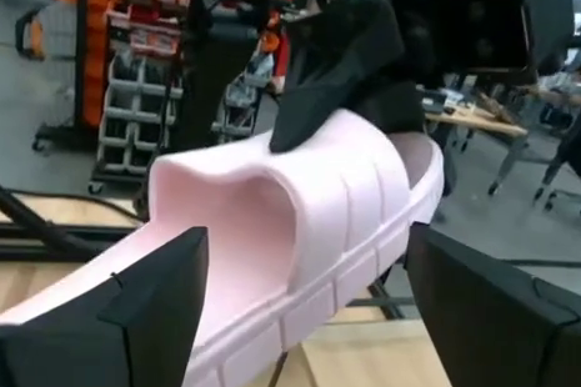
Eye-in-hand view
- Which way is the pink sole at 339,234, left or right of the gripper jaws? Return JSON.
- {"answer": "right"}
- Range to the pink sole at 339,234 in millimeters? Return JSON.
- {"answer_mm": 149}
